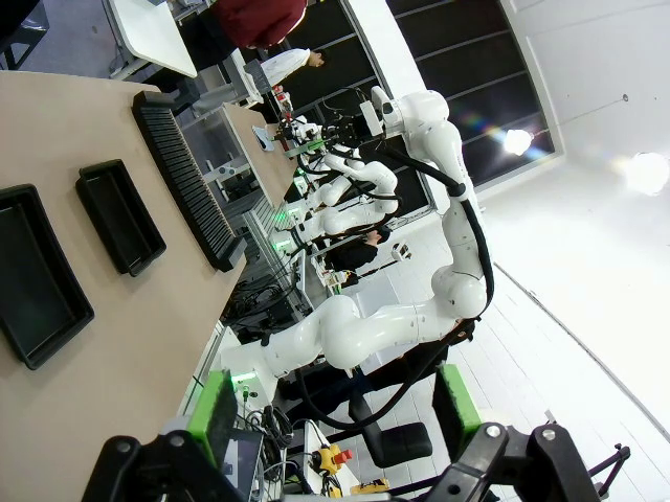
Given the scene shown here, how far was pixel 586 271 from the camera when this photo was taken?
2838 mm

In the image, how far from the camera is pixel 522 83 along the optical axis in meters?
4.41

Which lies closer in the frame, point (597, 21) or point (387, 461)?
point (387, 461)

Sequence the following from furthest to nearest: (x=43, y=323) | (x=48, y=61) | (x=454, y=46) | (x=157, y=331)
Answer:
(x=454, y=46) > (x=48, y=61) > (x=157, y=331) > (x=43, y=323)

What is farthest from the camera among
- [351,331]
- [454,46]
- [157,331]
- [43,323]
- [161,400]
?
[454,46]

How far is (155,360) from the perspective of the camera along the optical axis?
0.53 meters

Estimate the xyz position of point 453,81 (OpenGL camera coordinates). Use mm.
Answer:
(1572, 2323, -4479)

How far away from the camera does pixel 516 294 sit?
3138mm

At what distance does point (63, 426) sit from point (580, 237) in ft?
13.16

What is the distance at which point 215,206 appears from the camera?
100.1cm

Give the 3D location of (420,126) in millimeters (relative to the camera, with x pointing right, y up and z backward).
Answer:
(201, 308, -845)

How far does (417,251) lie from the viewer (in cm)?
452.3

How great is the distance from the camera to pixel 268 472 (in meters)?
0.93

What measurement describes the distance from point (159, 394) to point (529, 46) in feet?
18.11

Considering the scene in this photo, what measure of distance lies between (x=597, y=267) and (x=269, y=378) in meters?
3.10

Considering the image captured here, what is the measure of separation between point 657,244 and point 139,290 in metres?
3.78

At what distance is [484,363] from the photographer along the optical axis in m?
2.70

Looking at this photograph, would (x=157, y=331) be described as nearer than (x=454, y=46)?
Yes

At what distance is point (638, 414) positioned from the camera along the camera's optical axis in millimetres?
1614

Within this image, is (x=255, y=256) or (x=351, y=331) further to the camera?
(x=255, y=256)

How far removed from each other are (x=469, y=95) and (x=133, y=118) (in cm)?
477.4

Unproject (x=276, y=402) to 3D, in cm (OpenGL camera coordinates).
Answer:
(-49.5, -124.1, -303.4)

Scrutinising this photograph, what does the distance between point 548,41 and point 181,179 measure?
4855mm
